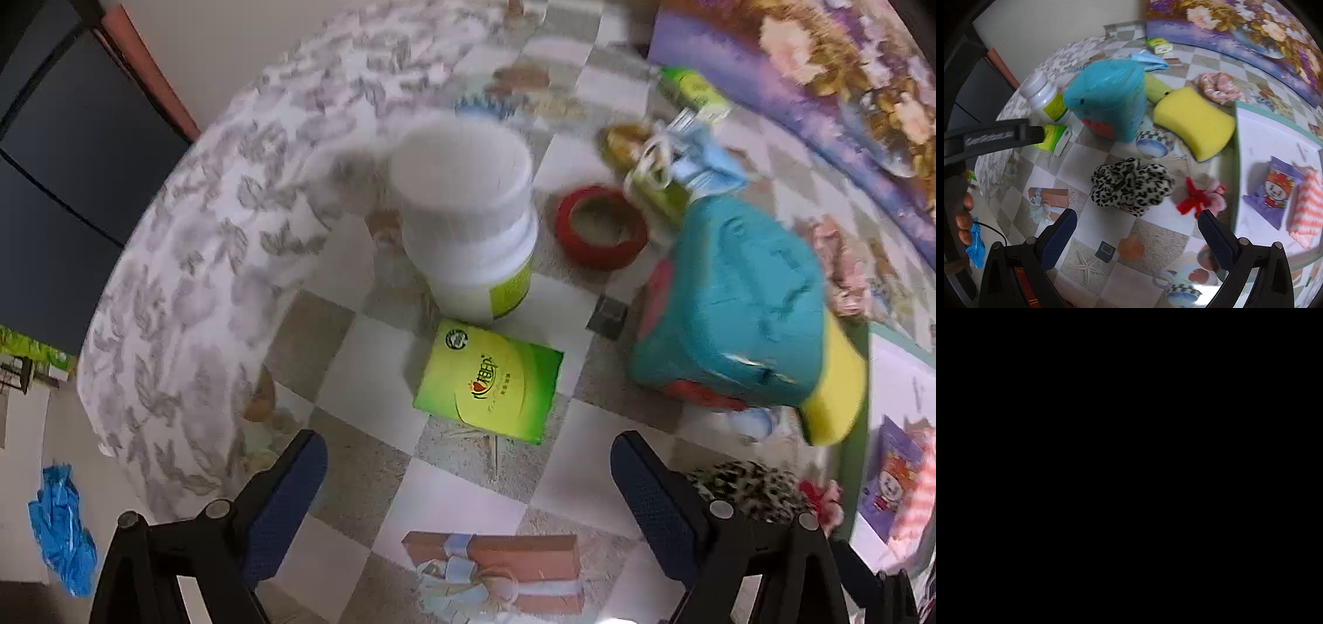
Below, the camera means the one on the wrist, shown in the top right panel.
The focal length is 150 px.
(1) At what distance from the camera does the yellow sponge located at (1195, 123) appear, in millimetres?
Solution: Estimated at 153 mm.
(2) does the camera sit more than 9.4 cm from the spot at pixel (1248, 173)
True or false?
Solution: True
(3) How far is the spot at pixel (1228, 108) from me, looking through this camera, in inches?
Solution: Maybe 7.2 in.
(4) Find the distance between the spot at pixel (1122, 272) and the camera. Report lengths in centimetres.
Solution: About 13.8 cm from the camera.
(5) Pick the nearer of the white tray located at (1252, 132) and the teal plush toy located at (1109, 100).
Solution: The teal plush toy sits closer.
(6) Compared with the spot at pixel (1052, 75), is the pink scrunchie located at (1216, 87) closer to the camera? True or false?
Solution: True
